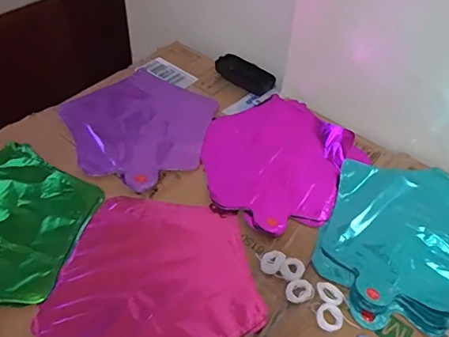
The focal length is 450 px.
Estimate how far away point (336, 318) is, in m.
0.482
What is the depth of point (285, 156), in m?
0.642
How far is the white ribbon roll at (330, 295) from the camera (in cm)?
50.6
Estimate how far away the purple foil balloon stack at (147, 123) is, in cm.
68.6
